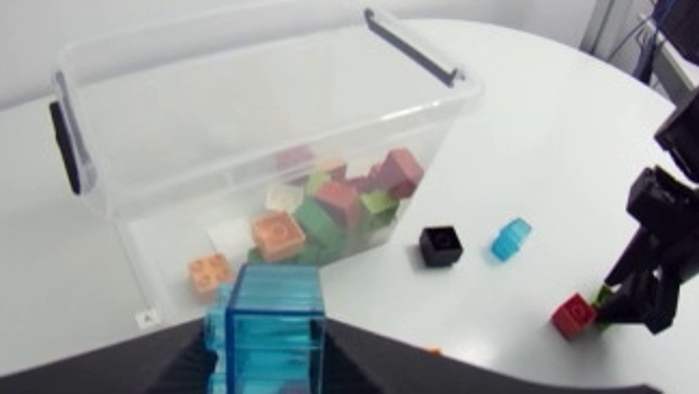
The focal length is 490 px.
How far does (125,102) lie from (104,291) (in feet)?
0.53

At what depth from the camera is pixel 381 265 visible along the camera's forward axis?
43.9 cm

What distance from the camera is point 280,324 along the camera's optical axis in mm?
93

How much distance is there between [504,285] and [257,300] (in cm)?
39.4

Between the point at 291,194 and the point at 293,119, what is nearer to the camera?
the point at 291,194

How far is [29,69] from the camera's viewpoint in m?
0.51

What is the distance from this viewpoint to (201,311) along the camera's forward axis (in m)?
0.36

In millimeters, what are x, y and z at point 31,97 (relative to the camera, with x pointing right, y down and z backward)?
(-417, -135, -538)

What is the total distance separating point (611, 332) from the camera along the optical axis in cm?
42.6

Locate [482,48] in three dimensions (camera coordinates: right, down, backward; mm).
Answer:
(242, -257, -813)

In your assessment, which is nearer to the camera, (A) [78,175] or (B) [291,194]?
(A) [78,175]

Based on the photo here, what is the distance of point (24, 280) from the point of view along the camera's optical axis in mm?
353

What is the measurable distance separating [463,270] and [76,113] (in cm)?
35.6

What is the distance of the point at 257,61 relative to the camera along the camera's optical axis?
1.359ft

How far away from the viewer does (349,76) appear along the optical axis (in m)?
0.47

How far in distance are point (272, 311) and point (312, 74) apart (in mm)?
394

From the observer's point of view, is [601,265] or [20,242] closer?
[20,242]
